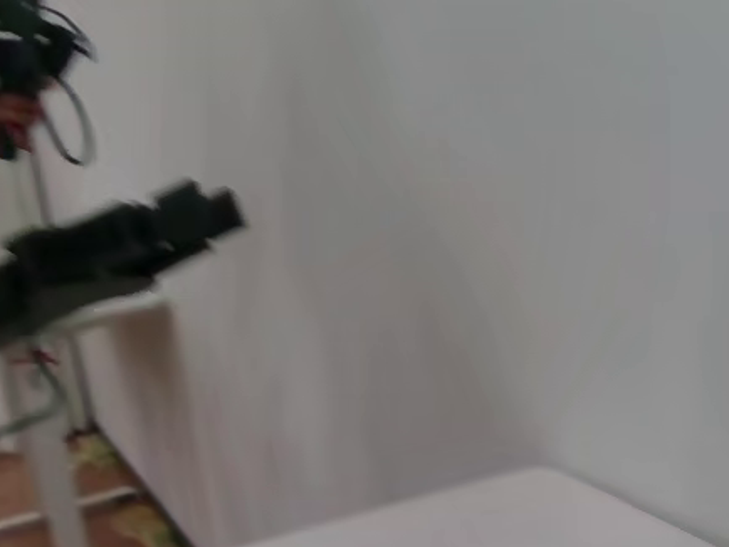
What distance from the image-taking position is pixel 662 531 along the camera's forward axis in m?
0.65

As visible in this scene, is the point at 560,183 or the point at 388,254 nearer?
the point at 560,183

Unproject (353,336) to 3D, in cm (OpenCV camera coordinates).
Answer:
(-1.2, 6.8, 110.2)

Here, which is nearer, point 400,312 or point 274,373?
point 400,312

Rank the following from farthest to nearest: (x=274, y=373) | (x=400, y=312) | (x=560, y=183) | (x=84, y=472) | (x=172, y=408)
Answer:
(x=84, y=472) → (x=172, y=408) → (x=274, y=373) → (x=400, y=312) → (x=560, y=183)

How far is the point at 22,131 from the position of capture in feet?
3.63

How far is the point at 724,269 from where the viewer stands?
0.59m

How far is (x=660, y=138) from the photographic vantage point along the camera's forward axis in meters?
0.62

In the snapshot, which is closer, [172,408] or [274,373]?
[274,373]

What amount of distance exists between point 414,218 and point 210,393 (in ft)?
2.77

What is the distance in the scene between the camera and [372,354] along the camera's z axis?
1.06m

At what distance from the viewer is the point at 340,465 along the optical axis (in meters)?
1.20

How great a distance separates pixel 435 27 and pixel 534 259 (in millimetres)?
221

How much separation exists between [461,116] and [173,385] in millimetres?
1209

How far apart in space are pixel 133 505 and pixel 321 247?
1730 mm

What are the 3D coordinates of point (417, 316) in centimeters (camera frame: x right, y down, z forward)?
(5.0, 4.0, 95.5)

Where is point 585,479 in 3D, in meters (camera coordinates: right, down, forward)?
(0.163, 0.153, 0.745)

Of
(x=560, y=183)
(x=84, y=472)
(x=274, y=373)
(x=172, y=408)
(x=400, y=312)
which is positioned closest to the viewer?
(x=560, y=183)

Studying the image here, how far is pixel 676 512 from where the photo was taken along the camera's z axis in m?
0.66

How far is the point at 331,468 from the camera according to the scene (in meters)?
1.23

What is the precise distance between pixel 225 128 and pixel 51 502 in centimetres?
100.2

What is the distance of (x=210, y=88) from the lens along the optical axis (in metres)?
1.42

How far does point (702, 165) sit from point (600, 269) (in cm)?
12.4
